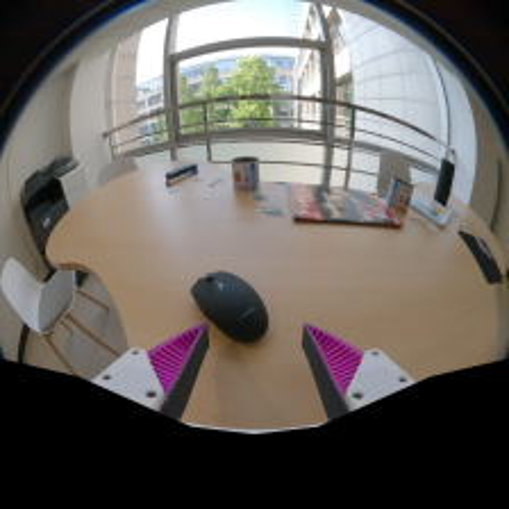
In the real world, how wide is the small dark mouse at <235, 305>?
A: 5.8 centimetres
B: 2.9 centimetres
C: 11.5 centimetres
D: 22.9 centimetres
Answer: A
